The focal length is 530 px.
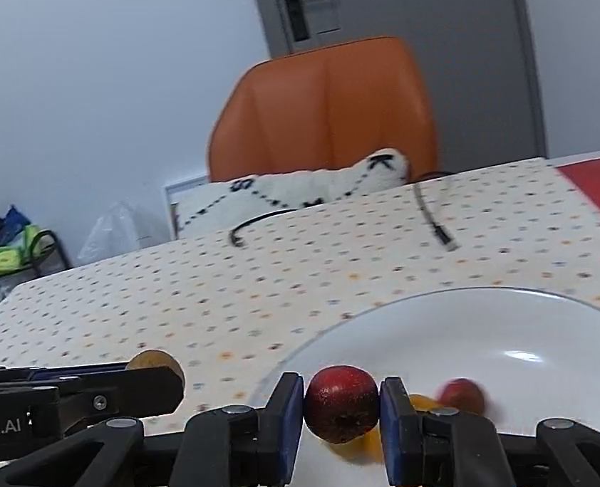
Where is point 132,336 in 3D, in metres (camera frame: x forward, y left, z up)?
(0.444, 0.146, -0.080)

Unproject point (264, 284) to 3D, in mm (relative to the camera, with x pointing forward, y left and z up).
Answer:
(467, 31, -36)

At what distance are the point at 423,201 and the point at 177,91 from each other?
139.7 cm

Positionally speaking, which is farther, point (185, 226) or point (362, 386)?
point (185, 226)

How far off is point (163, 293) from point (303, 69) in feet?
2.141

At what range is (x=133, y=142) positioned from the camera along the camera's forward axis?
5.932 ft

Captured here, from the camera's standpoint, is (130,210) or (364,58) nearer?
(364,58)

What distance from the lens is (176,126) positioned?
5.849 feet

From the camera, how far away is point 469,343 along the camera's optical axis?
0.284 m

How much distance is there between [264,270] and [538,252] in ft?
0.800

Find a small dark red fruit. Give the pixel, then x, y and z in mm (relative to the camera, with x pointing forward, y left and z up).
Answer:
(341, 403), at (122, -10, -38)

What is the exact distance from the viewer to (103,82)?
5.661ft

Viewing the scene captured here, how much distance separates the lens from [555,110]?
61.68 inches

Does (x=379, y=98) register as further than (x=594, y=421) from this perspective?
Yes

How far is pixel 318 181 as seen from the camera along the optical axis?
93.5 cm

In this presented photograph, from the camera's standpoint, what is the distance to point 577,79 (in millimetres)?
1331

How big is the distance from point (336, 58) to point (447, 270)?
0.697 meters

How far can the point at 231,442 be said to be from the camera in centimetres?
9.2
